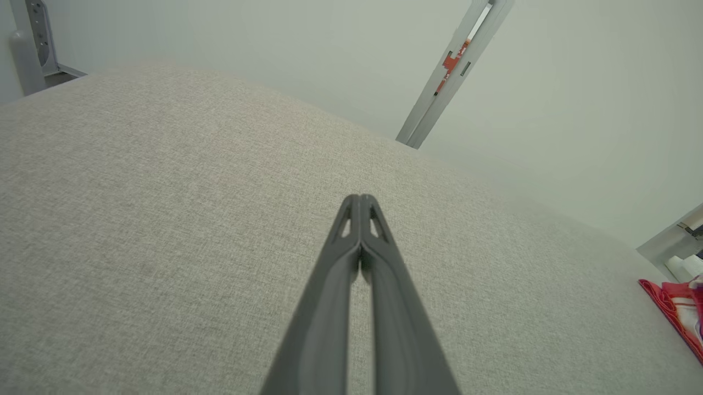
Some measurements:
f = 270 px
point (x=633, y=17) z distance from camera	558 millimetres
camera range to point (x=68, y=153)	196 millimetres
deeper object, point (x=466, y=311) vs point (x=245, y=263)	point (x=466, y=311)
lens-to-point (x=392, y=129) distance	763 millimetres
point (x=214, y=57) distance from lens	682 millimetres
